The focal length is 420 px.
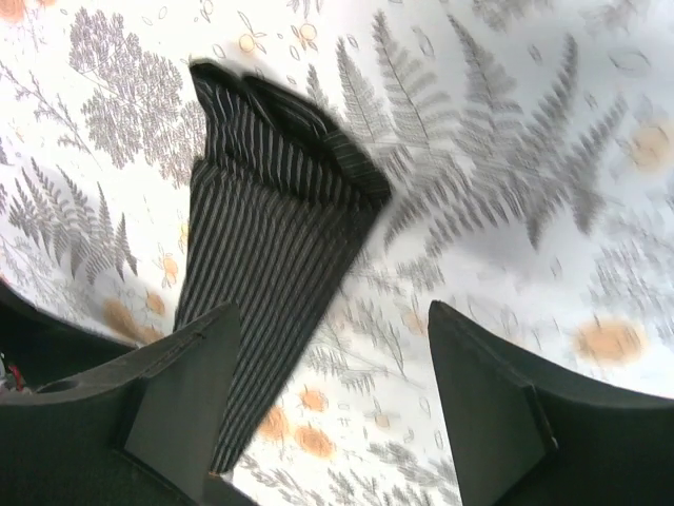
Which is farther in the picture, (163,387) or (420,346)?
(420,346)

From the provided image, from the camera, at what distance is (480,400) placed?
9.6 centimetres

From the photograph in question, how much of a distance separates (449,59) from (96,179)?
0.245m

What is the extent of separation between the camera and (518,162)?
163mm

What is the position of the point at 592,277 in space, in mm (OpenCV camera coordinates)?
(104, 8, 167)

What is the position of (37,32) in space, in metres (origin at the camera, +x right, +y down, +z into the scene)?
(-0.186, -0.140, 0.254)

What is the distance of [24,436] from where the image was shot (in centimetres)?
5.0

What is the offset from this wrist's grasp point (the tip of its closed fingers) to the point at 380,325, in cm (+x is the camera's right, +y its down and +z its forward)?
(2.5, 1.7, 7.5)

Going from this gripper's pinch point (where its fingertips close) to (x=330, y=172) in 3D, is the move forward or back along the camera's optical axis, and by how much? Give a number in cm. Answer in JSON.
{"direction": "forward", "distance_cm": 4.9}

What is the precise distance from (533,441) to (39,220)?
0.390 m

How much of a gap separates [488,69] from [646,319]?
118 millimetres

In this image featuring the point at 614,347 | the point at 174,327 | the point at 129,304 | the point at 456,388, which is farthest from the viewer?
the point at 129,304

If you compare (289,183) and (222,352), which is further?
(289,183)

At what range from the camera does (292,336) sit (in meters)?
0.253

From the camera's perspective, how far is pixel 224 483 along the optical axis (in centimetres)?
36.7

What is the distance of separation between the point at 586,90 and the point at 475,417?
12.1 centimetres

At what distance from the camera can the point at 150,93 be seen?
0.233 meters

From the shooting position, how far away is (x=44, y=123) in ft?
0.936

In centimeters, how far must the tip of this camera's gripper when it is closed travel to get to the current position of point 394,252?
6.5

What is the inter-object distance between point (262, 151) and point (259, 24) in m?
0.057

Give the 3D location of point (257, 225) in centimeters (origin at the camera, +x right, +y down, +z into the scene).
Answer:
(-4.4, -1.8, 23.0)

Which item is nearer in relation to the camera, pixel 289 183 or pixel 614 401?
pixel 614 401

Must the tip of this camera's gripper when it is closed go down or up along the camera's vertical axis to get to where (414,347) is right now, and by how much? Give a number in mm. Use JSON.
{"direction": "down", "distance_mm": 28}

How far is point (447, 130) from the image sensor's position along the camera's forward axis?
0.560 ft

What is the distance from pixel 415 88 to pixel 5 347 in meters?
0.301

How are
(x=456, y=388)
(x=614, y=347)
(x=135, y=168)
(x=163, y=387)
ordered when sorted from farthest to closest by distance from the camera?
(x=135, y=168), (x=614, y=347), (x=456, y=388), (x=163, y=387)

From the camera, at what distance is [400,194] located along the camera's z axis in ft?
0.625
